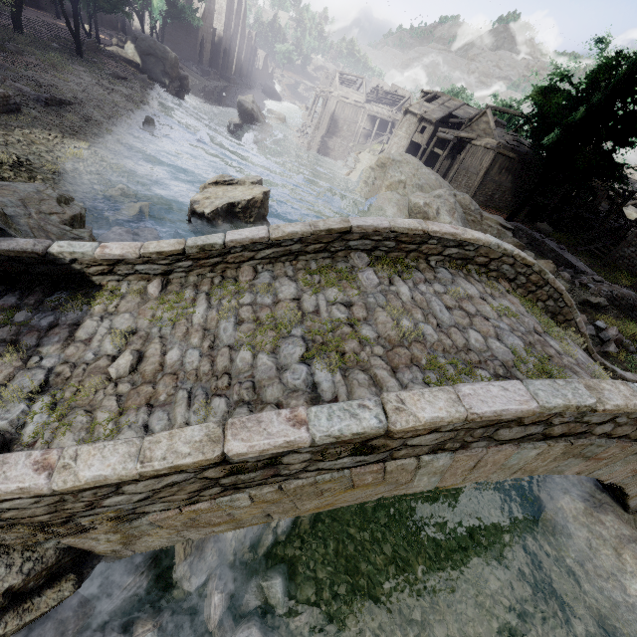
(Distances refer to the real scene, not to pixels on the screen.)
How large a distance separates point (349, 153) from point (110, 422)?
1945 inches

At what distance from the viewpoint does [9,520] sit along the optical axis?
9.82 ft

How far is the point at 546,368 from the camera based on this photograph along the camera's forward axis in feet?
14.8

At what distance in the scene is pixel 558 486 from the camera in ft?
25.5

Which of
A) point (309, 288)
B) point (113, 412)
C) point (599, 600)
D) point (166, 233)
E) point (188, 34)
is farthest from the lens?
point (188, 34)

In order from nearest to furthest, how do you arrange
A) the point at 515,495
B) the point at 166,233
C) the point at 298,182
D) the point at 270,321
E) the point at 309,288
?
the point at 270,321 → the point at 309,288 → the point at 515,495 → the point at 166,233 → the point at 298,182

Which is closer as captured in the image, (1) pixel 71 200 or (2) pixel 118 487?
(2) pixel 118 487

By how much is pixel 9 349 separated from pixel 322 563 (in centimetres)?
599

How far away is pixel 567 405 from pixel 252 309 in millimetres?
4067

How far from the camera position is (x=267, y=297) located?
513cm

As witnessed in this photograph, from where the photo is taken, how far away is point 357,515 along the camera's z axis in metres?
6.53

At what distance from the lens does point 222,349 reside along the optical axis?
441 cm

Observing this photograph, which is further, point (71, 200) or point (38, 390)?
point (71, 200)

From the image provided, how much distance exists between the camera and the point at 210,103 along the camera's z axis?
4156 cm

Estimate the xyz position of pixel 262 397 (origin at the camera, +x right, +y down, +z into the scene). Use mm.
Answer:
(-669, 941, 3787)

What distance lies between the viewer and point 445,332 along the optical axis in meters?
4.73

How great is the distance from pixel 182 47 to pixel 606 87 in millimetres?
57535

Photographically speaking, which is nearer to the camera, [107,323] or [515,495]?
[107,323]

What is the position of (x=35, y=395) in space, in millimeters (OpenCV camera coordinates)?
(-3419, 931, 3846)

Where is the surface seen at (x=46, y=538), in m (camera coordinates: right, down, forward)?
(-2.80, 2.26, 3.27)

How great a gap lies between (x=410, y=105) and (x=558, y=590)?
49420 millimetres

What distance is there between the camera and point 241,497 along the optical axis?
334 centimetres

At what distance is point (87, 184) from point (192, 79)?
46470mm
